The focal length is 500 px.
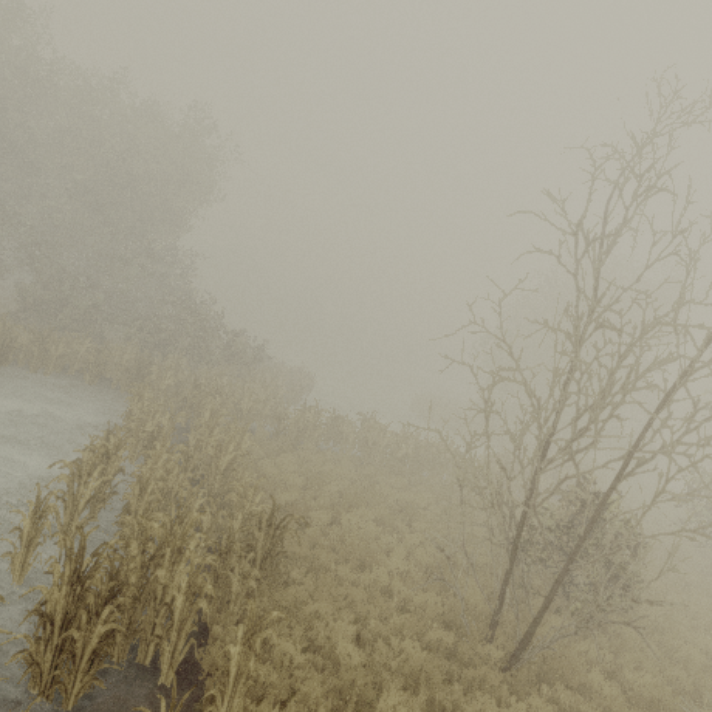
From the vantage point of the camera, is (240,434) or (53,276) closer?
(240,434)

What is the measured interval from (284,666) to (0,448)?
393 inches

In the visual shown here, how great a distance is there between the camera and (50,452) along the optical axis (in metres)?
13.8

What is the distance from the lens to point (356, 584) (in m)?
10.6

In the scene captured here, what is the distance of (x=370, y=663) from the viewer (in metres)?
7.91

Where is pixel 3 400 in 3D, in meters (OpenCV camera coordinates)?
(-11.03, 1.33, 17.02)

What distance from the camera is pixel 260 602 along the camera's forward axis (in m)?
8.68

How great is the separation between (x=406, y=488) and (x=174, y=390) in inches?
390

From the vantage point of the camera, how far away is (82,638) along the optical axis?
20.5 feet

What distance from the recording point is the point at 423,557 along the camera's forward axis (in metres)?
11.9

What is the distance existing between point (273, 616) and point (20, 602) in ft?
13.5

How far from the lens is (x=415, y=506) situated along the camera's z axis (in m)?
16.4

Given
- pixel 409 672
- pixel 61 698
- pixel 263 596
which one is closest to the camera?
pixel 61 698

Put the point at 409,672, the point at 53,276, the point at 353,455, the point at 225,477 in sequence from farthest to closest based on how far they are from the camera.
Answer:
the point at 53,276 → the point at 353,455 → the point at 225,477 → the point at 409,672

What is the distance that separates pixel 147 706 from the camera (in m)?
6.62

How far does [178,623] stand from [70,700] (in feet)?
4.14

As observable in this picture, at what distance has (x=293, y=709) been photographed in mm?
6536

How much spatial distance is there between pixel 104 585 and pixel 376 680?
3789 mm

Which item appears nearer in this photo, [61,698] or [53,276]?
[61,698]

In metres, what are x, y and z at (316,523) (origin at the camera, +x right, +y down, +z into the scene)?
(-0.90, 4.15, 12.77)

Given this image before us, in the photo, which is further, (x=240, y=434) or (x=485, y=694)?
(x=240, y=434)
